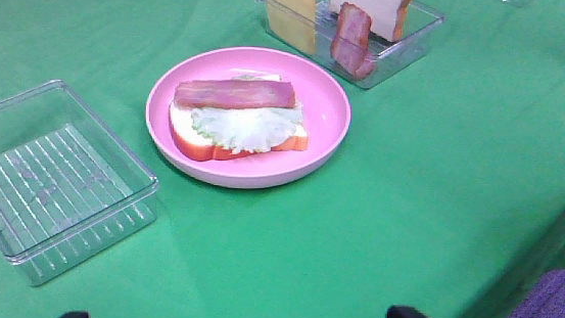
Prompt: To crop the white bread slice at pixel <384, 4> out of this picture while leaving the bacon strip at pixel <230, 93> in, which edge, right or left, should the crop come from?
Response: right

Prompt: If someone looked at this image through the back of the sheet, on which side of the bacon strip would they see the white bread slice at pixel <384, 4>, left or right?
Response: left

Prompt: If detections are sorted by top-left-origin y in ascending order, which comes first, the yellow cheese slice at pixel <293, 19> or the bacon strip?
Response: the yellow cheese slice

